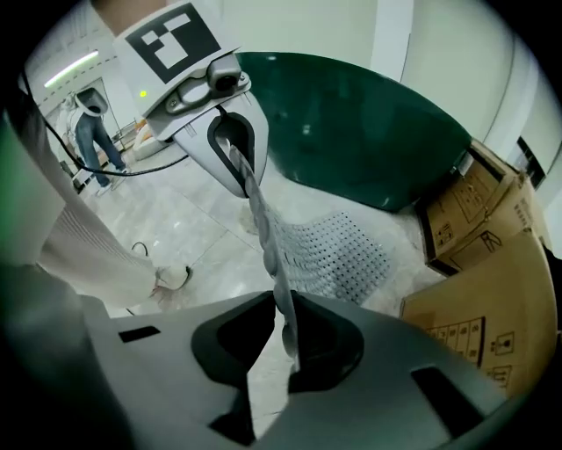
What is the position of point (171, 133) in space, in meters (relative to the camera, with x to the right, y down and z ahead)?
(-0.102, -0.085, 0.087)

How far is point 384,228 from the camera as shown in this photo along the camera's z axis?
0.529 m

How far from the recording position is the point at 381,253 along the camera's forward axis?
0.456 meters

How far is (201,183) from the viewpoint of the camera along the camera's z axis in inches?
28.47

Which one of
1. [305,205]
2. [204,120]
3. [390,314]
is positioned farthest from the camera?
[305,205]

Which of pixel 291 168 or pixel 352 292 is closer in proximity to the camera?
pixel 352 292

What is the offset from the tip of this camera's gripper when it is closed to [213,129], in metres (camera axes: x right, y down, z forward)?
(-0.061, -0.148, 0.001)

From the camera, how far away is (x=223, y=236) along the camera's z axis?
508mm

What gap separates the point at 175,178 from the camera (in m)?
0.775

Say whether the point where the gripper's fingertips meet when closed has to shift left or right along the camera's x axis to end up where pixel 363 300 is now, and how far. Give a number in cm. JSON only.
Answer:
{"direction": "right", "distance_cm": 27.4}

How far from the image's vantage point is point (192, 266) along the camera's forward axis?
1.422 feet

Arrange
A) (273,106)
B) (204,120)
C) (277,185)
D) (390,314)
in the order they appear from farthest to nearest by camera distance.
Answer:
(277,185)
(273,106)
(390,314)
(204,120)

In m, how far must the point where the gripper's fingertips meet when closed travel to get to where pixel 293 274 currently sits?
0.335

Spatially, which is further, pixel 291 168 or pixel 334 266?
pixel 291 168

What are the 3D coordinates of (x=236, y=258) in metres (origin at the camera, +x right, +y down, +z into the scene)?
(-0.163, 0.121, 0.456)

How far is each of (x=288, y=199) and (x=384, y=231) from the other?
471 millimetres

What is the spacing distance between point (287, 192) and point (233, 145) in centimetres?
52.1

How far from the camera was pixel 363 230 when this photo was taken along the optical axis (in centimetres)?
52.2

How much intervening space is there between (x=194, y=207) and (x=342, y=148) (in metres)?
0.725

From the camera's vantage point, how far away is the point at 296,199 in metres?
0.631

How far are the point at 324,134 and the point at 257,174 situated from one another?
43.3cm

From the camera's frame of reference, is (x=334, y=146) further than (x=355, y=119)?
Yes

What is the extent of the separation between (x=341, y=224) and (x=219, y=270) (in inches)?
20.16

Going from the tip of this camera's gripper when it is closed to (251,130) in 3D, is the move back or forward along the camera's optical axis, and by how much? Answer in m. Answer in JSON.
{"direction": "forward", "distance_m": 0.020}

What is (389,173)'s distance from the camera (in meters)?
0.426

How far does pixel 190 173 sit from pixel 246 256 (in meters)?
0.773

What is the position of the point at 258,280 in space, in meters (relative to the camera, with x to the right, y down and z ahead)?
(-0.077, 0.182, 0.412)
